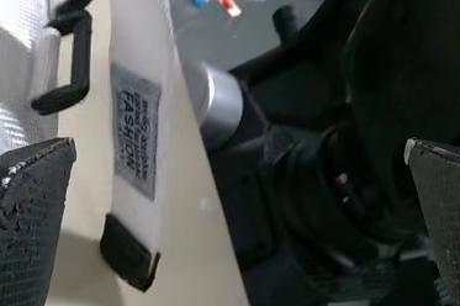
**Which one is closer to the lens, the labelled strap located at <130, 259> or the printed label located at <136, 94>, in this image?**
printed label

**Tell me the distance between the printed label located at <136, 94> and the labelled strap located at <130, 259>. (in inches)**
2.3

